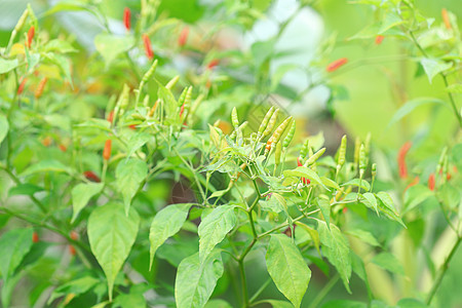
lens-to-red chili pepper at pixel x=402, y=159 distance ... 29.7 inches
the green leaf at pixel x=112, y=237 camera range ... 23.9 inches
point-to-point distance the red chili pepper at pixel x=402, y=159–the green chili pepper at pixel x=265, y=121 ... 10.8 inches
